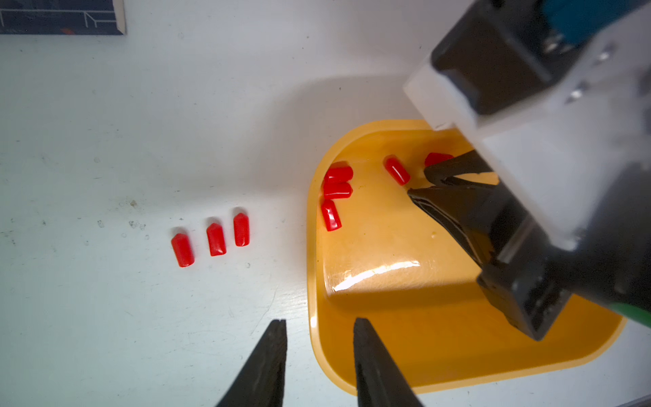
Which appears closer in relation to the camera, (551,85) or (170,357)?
(551,85)

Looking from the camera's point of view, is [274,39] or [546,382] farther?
[546,382]

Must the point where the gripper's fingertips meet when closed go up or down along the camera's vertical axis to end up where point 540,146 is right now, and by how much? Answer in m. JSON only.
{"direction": "up", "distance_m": 0.067}

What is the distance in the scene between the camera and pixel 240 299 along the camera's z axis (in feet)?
0.635

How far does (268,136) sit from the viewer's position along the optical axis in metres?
0.185

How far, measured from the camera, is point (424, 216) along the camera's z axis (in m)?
0.207

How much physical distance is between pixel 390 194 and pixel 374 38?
4.85 inches

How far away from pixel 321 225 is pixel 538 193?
0.139m

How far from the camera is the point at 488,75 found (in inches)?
2.74

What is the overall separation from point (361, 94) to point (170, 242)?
0.193 meters

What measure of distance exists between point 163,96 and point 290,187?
0.114 meters

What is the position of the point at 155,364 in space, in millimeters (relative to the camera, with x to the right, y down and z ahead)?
(-138, 127, 188)

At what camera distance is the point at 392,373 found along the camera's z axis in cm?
6.4

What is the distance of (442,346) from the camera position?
0.183 m

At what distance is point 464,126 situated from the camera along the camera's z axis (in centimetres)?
8.0

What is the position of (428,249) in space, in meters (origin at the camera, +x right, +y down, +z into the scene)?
(0.098, 0.042, 0.210)

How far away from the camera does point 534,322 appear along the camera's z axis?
4.05 inches

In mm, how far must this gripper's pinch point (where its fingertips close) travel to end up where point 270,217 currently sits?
111

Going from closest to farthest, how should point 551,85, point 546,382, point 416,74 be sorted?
point 551,85 < point 416,74 < point 546,382

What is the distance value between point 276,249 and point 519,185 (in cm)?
16.3

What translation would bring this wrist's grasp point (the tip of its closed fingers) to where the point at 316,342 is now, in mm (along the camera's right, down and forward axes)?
(-3, 30, 43)

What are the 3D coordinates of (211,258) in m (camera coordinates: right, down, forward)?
(-0.091, 0.045, 0.187)

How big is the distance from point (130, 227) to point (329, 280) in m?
0.163

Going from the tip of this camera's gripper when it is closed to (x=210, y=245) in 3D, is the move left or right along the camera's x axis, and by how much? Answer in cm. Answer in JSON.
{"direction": "left", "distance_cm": 8.6}

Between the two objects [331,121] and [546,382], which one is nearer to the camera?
[331,121]

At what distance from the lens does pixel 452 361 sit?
17.3 cm

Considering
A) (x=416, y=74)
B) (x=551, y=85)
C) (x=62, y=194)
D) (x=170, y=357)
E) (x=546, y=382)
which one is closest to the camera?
(x=551, y=85)
